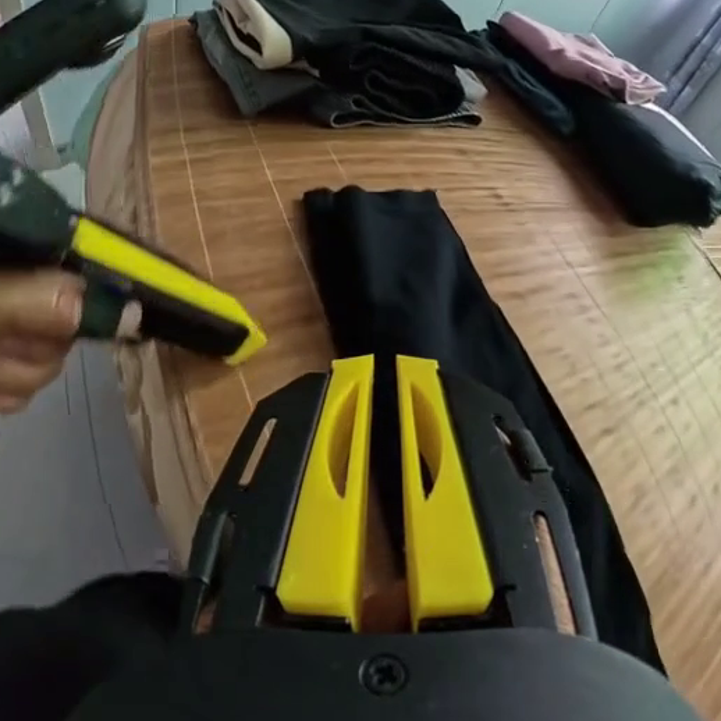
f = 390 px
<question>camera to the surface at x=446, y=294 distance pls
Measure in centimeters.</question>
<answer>Roughly 32.3cm from the viewpoint.</answer>
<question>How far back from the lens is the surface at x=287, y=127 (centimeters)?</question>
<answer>The depth is 41.2cm.</answer>
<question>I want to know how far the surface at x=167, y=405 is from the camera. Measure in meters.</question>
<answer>0.258m from the camera.</answer>
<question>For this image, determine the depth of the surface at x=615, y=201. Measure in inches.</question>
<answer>21.1in, roughly.</answer>
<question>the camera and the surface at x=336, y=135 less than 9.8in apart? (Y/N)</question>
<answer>N.</answer>
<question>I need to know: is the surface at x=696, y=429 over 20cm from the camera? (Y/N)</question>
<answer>Y.</answer>
